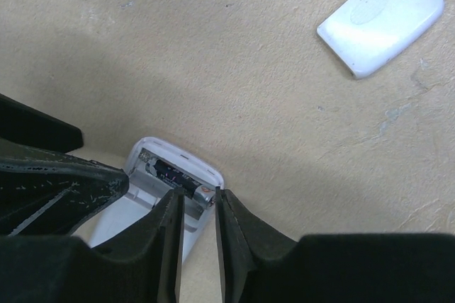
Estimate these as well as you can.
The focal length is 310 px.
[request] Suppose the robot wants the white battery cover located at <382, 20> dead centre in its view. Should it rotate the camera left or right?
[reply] right
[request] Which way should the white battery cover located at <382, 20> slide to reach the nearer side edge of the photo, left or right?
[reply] right
